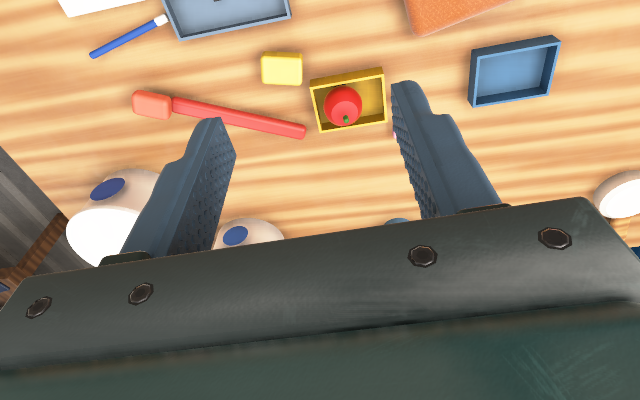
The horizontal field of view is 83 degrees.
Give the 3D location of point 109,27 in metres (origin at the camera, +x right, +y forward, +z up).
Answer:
(-0.296, 0.511, 0.242)

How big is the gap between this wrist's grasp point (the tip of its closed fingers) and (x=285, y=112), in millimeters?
465

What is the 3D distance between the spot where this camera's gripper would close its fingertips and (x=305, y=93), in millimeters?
448

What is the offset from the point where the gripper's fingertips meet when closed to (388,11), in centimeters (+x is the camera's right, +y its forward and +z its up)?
(9.8, 34.6, 22.5)

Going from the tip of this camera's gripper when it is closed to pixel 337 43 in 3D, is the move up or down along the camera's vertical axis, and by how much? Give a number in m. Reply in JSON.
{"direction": "up", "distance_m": 0.193}

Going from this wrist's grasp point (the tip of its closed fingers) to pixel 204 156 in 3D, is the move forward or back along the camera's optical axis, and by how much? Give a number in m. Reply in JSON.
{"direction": "back", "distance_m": 0.024}

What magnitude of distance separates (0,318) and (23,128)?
724 mm

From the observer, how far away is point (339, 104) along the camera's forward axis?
1.737 feet

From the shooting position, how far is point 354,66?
546mm

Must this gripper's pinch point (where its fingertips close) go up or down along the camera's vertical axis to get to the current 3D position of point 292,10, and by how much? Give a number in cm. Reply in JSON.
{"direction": "up", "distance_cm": 22.6}

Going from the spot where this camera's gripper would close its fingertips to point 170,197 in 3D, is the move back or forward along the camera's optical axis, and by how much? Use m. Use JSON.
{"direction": "back", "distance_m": 0.040}

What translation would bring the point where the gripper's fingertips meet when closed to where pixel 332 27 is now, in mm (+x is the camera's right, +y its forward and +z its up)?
(22, 360, 209)

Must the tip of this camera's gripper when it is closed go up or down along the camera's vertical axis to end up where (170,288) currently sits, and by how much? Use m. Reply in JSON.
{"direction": "down", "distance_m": 0.048}

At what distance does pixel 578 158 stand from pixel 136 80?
2.507ft

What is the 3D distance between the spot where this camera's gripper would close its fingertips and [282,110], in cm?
46.4

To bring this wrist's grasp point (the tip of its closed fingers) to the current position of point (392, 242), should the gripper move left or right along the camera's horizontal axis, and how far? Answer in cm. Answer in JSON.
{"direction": "right", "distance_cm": 1.7}

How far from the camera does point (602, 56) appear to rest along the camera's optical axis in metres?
0.535

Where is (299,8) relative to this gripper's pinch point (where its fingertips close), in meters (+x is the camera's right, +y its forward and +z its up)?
(-0.023, 0.344, 0.228)

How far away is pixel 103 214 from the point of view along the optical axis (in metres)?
0.594

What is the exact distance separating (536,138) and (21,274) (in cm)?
183.6
